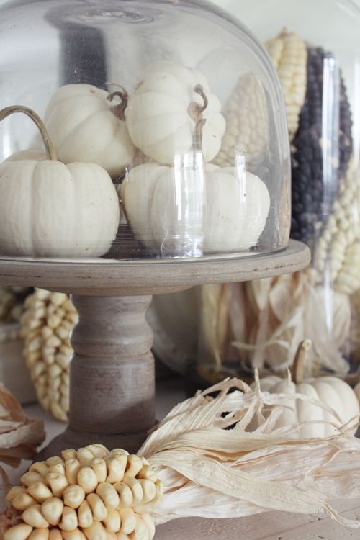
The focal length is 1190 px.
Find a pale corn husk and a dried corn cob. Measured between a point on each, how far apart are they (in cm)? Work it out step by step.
Pale corn husk: pixel (275, 324), depth ≈ 89.7 cm
Dried corn cob: pixel (317, 151), depth ≈ 89.0 cm
Difference in the image plane ≈ 13.4 cm
Depth difference = 89.7 − 89.0 = 0.7 cm
Straight-line distance = √(difference in the image plane² + depth difference²) = √(13.4² + 0.7²) = 13.4 cm
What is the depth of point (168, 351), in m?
0.95
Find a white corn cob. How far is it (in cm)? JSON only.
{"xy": [49, 348], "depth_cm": 88.5}
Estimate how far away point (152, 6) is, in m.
0.73
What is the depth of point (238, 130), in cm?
72.8
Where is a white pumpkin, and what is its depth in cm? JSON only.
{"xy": [194, 208], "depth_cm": 68.8}
